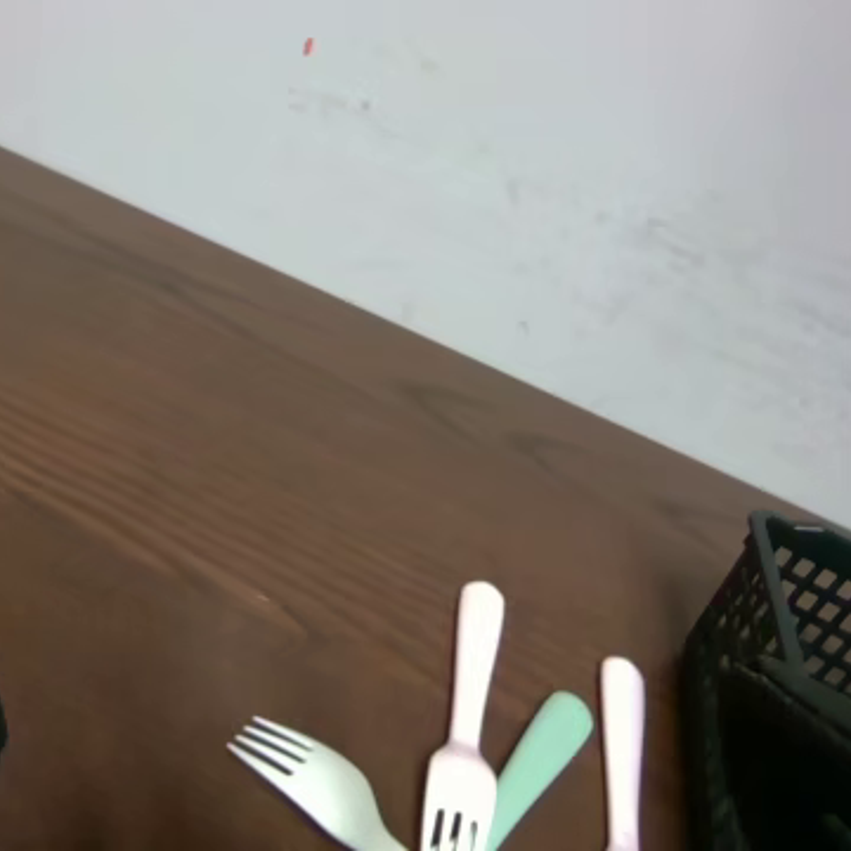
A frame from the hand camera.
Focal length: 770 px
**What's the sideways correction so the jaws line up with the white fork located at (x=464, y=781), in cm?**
Right by 4.5 centimeters

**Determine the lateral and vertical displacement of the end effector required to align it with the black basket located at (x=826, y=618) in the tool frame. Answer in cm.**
Right by 24.2 centimeters and down by 18.6 centimeters

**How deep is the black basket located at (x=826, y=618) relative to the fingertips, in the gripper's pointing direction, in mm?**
~235 millimeters

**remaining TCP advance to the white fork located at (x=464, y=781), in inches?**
~5.4 inches

